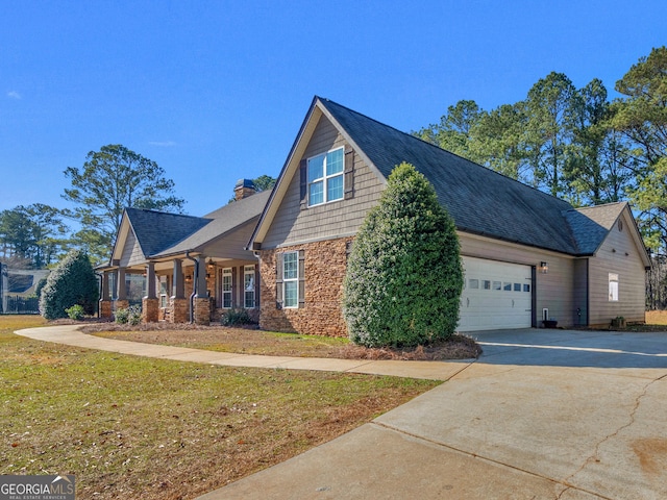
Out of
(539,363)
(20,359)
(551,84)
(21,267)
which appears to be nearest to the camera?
(539,363)

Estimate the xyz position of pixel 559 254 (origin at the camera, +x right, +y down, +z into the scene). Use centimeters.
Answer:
(834, 17, 1598)

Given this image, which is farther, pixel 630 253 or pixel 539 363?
pixel 630 253

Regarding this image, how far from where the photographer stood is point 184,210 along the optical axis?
42.7m

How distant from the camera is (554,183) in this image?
104ft

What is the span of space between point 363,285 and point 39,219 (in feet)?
183

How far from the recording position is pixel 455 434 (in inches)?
153

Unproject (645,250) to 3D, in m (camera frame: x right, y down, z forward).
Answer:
(14.91, 0.02, 20.64)

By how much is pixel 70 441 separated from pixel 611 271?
2023 centimetres

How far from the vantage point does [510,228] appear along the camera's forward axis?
1398 centimetres

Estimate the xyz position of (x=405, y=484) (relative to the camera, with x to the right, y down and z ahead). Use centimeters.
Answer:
(50, 163, 300)

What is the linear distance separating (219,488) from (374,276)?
5937 mm

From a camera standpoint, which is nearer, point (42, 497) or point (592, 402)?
point (42, 497)

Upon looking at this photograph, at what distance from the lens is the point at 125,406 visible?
5109 mm

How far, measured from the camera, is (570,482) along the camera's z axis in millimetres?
2939

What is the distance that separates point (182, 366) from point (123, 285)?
17.9 metres

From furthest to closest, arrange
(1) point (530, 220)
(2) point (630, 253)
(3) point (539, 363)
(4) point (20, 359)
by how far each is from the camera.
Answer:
(2) point (630, 253)
(1) point (530, 220)
(4) point (20, 359)
(3) point (539, 363)

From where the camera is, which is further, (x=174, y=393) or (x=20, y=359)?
(x=20, y=359)

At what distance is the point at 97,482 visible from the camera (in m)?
3.17

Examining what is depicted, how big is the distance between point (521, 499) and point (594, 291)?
672 inches

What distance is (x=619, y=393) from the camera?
518cm

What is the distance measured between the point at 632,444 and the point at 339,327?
363 inches

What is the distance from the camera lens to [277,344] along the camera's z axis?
35.7ft
